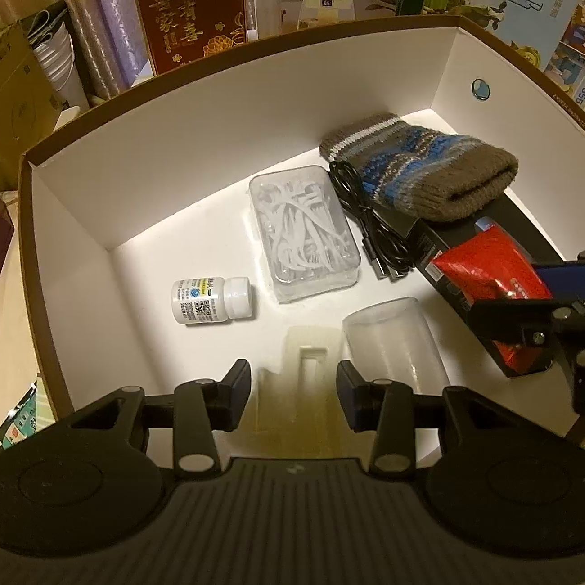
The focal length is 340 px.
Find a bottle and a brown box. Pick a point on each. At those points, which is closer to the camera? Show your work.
Bottle: pixel (214, 299), depth ≈ 19.3 cm
Brown box: pixel (182, 31), depth ≈ 24.5 cm
Depths: 19.3 < 24.5
Answer: bottle
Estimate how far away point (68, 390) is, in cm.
9.5
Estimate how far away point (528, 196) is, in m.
0.24
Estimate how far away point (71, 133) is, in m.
0.14
